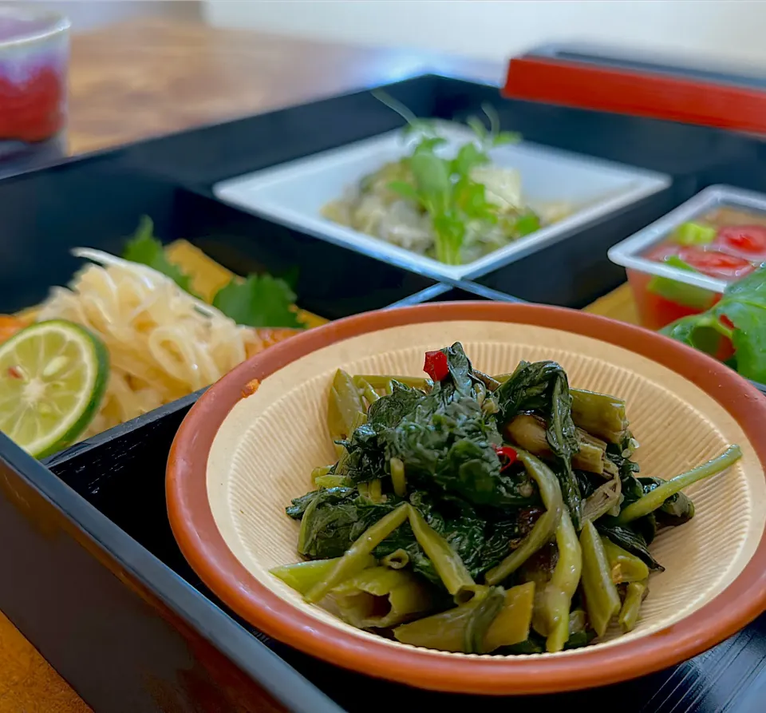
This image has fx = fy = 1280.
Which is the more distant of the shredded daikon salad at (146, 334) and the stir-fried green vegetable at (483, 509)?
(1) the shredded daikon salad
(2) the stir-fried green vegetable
1
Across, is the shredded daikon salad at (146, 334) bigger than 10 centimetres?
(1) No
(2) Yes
1
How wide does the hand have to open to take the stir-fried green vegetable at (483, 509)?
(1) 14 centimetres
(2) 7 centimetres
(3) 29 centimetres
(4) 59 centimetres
2
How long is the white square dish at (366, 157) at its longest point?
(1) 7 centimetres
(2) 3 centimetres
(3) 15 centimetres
3
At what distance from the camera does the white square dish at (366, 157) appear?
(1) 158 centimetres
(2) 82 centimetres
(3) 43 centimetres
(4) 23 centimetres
3
